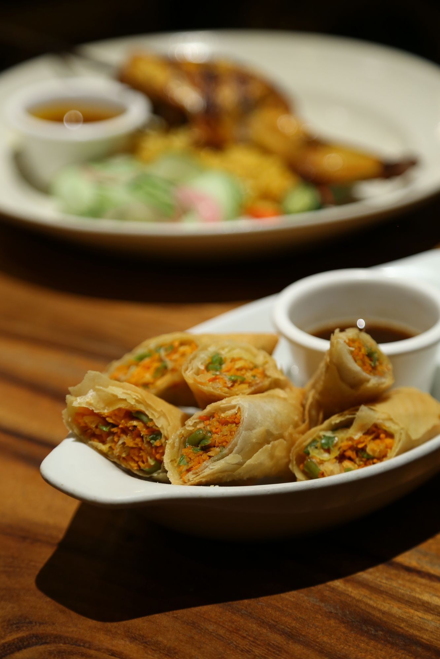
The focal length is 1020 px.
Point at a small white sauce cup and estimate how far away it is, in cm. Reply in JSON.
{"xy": [74, 139], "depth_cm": 62.7}
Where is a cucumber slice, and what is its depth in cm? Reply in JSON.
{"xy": [217, 193], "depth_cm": 57.6}
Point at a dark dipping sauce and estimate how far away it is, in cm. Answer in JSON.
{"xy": [370, 328], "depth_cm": 40.7}
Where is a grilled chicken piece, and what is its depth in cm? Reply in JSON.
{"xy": [247, 116], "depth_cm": 67.9}
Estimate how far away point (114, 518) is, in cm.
37.9
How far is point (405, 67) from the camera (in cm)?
72.2
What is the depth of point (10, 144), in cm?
66.9
